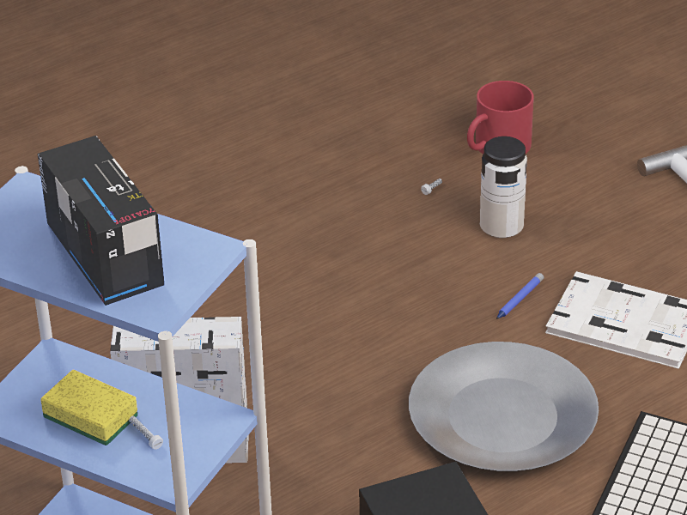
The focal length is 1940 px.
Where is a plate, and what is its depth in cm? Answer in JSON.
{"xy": [503, 406], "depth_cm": 252.5}
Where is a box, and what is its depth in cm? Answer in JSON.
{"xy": [101, 220], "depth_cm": 189.7}
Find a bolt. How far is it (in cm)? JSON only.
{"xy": [153, 439], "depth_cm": 211.2}
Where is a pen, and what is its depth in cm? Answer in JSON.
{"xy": [520, 295], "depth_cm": 269.1}
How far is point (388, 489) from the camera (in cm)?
231.9
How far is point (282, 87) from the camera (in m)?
3.127
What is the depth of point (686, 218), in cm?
283.8
